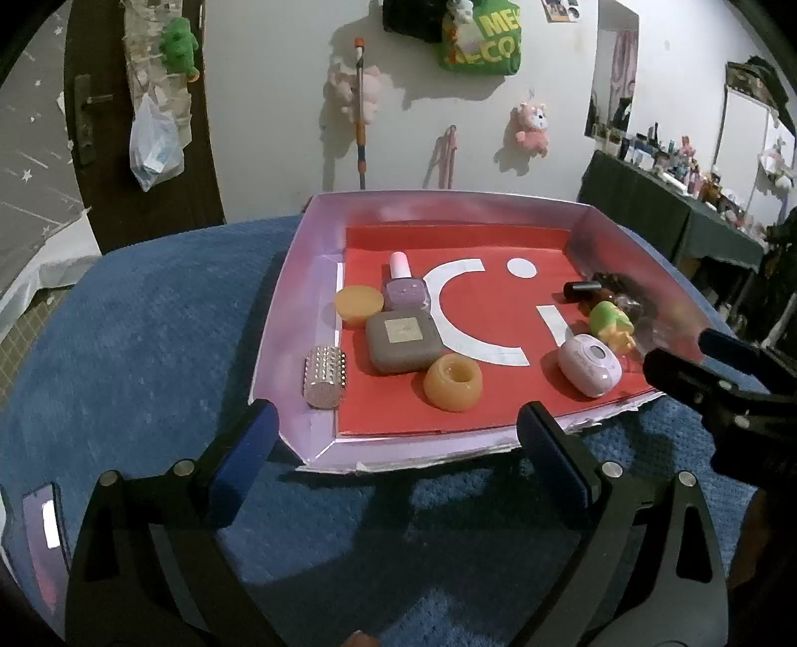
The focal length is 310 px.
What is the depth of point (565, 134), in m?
1.111
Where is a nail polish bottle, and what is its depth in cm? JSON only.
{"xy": [405, 288], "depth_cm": 23.8}
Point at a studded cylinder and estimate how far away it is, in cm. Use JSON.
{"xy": [325, 376], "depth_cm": 16.4}
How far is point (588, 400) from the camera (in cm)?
18.1
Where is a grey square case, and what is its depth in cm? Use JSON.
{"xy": [404, 341], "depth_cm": 19.6}
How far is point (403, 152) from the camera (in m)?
1.179
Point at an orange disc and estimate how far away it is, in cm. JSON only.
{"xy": [357, 304], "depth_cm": 22.7}
